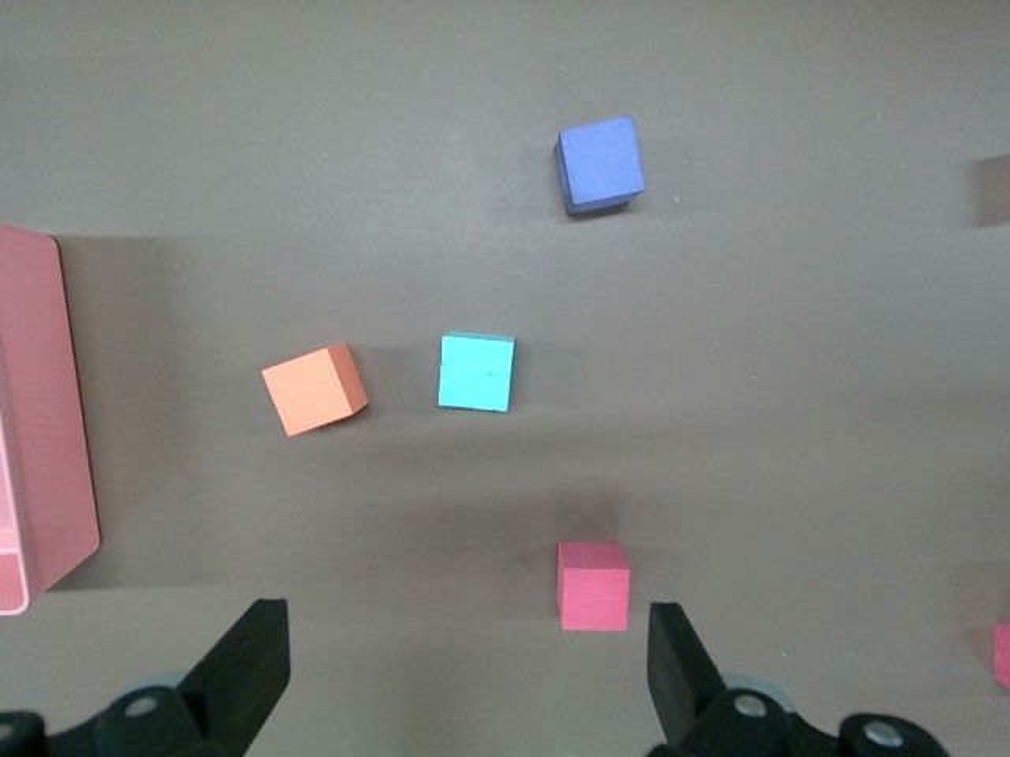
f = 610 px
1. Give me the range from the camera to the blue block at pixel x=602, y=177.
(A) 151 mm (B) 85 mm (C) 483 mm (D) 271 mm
(C) 483 mm
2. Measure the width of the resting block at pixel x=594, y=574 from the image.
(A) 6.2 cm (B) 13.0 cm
(A) 6.2 cm
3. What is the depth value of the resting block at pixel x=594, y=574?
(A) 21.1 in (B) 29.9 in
(A) 21.1 in
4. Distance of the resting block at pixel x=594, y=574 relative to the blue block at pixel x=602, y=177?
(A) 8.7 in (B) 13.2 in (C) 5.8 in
(B) 13.2 in
